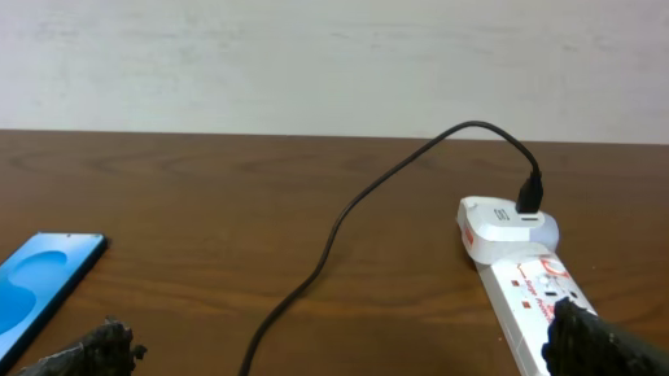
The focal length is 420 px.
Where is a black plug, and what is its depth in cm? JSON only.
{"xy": [530, 193], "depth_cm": 32.8}
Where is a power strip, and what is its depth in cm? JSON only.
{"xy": [511, 239], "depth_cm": 32.3}
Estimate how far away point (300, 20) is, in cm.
53.6
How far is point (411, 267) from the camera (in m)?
0.368
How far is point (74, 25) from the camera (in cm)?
55.9
